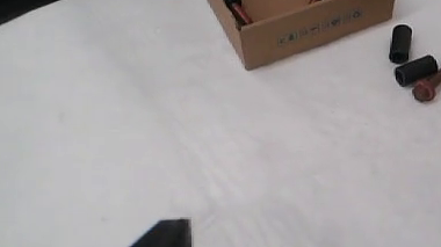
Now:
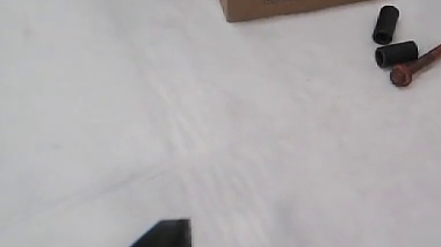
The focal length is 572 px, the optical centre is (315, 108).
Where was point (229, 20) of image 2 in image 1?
[247, 68]
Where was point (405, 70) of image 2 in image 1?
[427, 84]
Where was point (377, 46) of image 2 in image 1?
[395, 67]
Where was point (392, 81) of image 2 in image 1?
[416, 98]
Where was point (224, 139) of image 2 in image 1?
[260, 185]
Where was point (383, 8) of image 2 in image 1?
[395, 28]
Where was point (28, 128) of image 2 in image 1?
[75, 206]
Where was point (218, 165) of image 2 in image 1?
[258, 211]
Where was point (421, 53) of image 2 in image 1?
out of view
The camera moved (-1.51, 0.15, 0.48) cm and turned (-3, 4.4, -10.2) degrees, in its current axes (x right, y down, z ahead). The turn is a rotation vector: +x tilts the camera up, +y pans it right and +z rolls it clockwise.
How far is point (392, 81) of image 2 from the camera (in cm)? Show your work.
In image 1: (416, 98)
Lens distortion: small
Without the rotation = (416, 98) rotated by (3, -4.4, 10.2) degrees = (374, 82)
Disparity in x = 374 - 392 = -18 px
Pixels from centre = 374 - 315 = 59 px
Depth = (focal length · move right - pixels from centre · move ahead) / disparity = (572 · (-1.51) - 59 · 0.48) / (-18) = (-863.72 - 28.32) / (-18) = -892.04 / (-18) = 49.6 cm
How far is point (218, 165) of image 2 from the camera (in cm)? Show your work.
In image 1: (258, 211)
Lens distortion: small
Without the rotation = (258, 211) rotated by (3, -4.4, 10.2) degrees = (199, 166)
Disparity in x = 199 - 218 = -19 px
Pixels from centre = 199 - 315 = -116 px
Depth = (focal length · move right - pixels from centre · move ahead) / disparity = (572 · (-1.51) - (-116) · 0.48) / (-19) = (-863.72 - (-55.68)) / (-19) = -808.04 / (-19) = 42.5 cm
